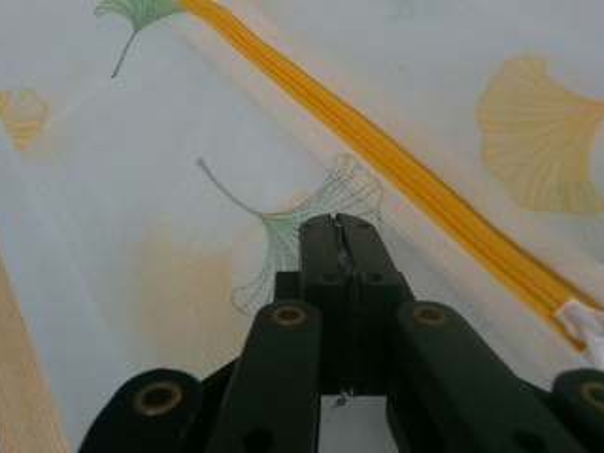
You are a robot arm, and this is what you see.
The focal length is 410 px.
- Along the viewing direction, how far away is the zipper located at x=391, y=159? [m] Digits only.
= 0.123
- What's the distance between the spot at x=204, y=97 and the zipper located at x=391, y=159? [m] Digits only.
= 0.074
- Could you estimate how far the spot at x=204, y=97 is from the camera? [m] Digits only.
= 0.151
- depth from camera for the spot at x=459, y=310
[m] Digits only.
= 0.103
